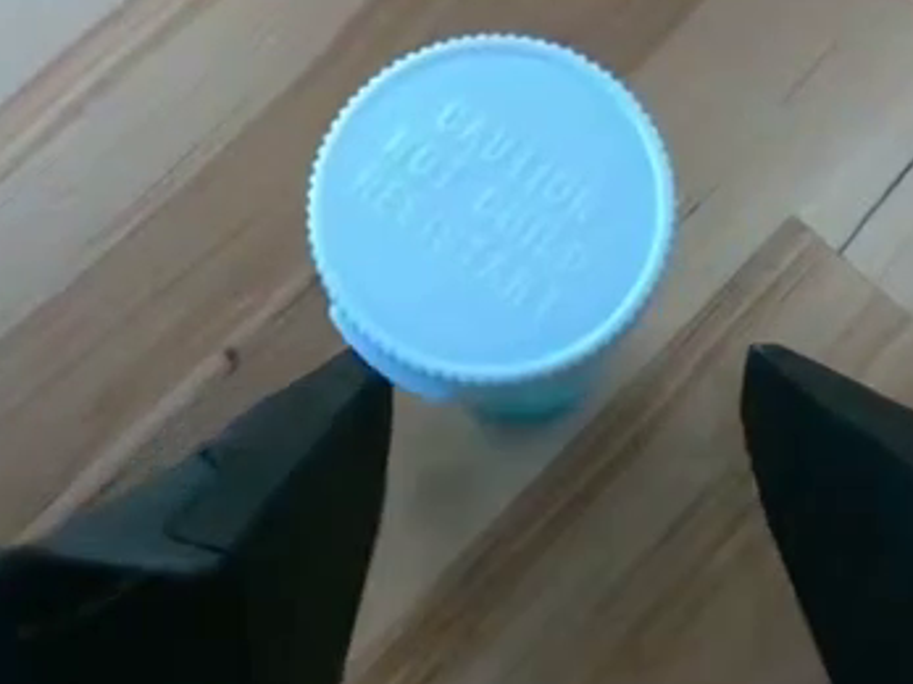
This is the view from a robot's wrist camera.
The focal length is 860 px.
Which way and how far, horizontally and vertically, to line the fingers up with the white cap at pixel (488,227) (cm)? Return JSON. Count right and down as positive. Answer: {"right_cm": -1.1, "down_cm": -3.6}
